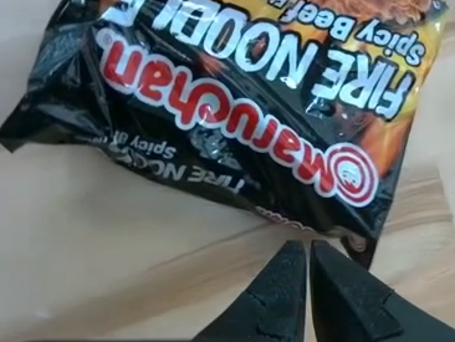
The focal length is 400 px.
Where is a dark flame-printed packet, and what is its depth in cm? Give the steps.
Position in the image: (233, 70)
Edges: (58, 7), (411, 123)
Size in pixels = sqrt((411 - 58)**2 + (123 - 7)**2) = 372 px
Physical size ~ 12.1 cm
Depth = focal length * physical size / size in pixels = 400 * 12.1 / 372 = 13.0 cm
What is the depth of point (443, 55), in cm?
19.4
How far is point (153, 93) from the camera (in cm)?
11.7
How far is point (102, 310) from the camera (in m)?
0.134
